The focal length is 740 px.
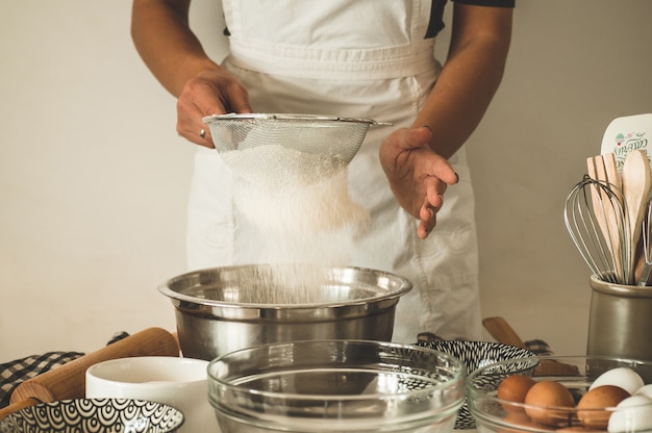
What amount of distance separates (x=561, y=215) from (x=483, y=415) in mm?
1362

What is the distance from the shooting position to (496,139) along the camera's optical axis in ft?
5.87

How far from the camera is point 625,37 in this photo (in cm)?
181

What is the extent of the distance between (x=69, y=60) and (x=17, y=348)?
696 millimetres

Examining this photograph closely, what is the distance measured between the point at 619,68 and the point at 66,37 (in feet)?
4.37

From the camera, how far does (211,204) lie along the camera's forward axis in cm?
135

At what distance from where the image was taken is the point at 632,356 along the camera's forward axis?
751 millimetres

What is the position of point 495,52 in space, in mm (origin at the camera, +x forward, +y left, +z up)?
(1312, -302, 293)

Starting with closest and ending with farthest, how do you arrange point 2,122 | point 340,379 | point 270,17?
point 340,379 < point 270,17 < point 2,122

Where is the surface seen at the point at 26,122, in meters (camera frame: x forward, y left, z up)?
(1.70, 0.69, 0.22)

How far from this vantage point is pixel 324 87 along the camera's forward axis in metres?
1.26

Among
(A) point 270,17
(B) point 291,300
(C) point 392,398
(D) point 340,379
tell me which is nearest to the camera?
(C) point 392,398

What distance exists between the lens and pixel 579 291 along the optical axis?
1.90 meters

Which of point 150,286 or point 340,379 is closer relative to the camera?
point 340,379

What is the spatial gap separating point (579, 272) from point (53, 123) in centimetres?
134

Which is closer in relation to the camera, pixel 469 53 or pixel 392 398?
pixel 392 398

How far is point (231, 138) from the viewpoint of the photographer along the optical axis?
0.92 metres

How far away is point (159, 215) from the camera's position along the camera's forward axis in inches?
69.5

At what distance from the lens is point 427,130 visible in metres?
0.97

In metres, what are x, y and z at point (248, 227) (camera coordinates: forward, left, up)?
(1.32, 0.14, -0.02)

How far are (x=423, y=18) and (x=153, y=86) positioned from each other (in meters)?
0.71

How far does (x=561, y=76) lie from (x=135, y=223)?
43.1 inches

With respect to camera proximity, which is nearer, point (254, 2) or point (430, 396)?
point (430, 396)
